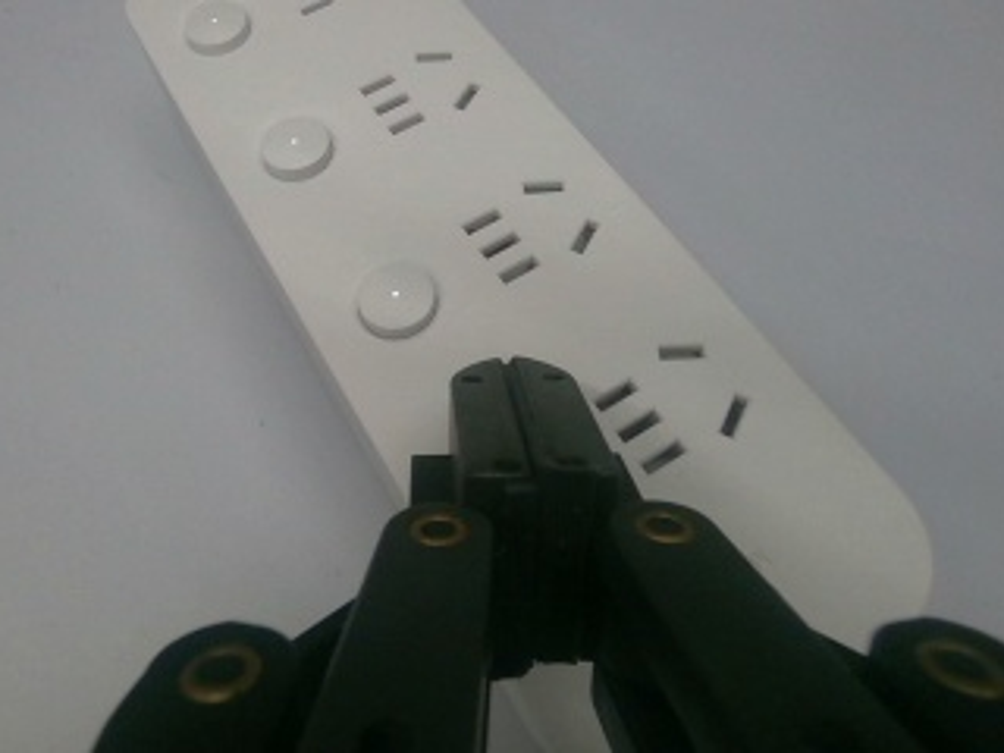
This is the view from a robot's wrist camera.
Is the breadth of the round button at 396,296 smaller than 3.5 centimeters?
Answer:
Yes.
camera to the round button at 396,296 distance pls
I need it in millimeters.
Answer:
125 millimeters.
